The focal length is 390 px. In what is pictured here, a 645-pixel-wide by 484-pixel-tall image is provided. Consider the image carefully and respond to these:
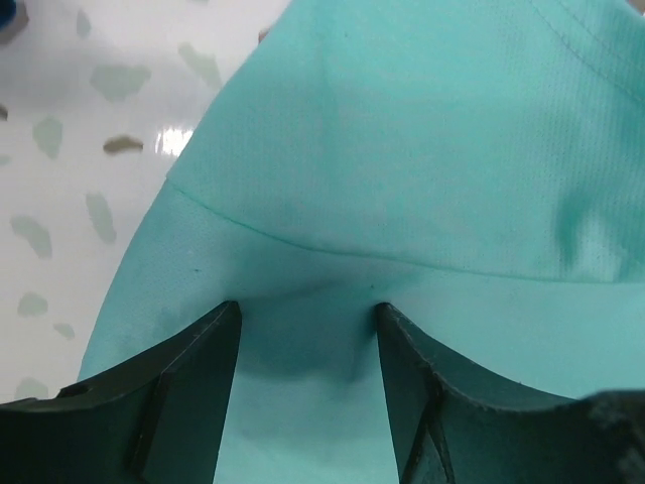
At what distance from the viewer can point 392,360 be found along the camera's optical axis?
0.115m

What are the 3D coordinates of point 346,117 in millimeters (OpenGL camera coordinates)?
(6, 44, -136)

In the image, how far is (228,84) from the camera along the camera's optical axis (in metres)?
0.135

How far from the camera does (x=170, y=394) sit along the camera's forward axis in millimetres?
80

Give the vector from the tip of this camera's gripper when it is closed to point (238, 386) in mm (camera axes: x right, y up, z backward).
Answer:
(-29, -33, -11)

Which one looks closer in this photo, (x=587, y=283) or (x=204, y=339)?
(x=204, y=339)

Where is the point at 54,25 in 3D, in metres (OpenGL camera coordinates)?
(-0.093, 0.074, -0.132)

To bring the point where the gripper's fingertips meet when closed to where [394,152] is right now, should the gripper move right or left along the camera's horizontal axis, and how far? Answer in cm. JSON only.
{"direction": "right", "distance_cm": 3.1}

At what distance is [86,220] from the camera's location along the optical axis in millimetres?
146

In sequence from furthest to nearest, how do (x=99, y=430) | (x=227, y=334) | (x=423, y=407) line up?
1. (x=227, y=334)
2. (x=423, y=407)
3. (x=99, y=430)

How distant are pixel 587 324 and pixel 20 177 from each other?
222 mm

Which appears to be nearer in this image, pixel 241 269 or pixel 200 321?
pixel 200 321

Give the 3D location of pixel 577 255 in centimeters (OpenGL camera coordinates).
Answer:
(9.4, -0.4, -14.8)

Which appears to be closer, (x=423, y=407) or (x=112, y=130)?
(x=423, y=407)

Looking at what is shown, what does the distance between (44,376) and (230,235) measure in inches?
3.91

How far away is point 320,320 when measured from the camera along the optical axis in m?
0.154

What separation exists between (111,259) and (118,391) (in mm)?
93

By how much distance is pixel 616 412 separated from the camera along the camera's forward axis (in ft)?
0.109

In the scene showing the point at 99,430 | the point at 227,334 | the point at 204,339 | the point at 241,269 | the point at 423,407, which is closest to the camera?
the point at 99,430

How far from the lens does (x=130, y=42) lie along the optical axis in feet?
0.436

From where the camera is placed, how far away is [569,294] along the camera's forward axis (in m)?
0.152

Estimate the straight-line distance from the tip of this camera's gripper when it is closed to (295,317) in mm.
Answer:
8

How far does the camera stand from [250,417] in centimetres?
16.2

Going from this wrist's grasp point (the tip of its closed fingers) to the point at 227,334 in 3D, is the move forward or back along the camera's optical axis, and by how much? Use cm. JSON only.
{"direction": "back", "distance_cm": 2.1}

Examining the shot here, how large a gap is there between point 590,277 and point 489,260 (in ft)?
0.133

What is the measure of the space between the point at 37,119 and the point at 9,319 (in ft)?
0.259

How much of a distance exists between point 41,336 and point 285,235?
10.7 centimetres
